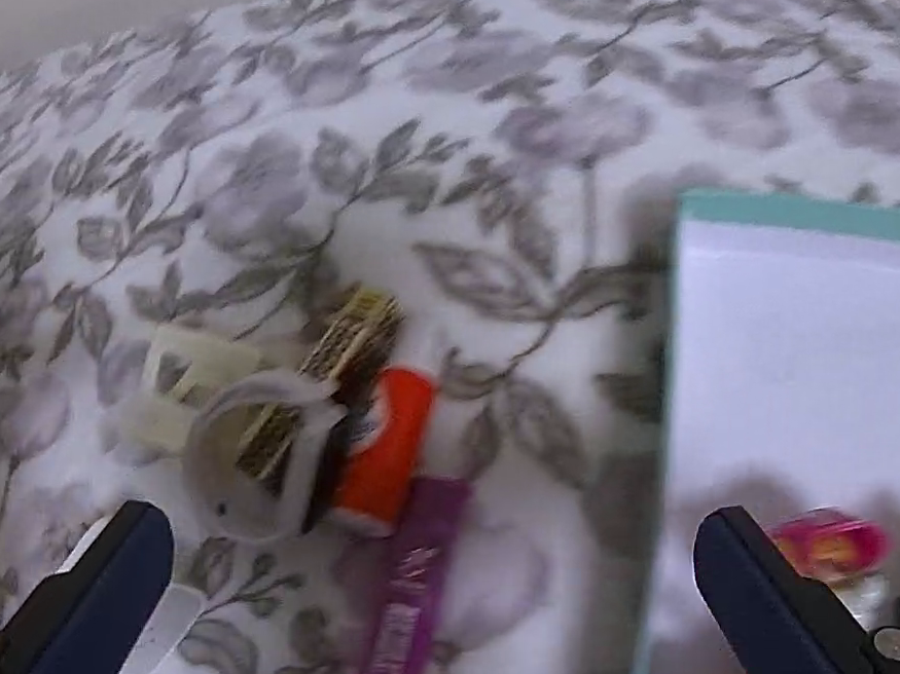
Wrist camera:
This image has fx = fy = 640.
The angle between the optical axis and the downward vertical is 32°.
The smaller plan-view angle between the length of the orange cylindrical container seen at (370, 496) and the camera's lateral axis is 76°.
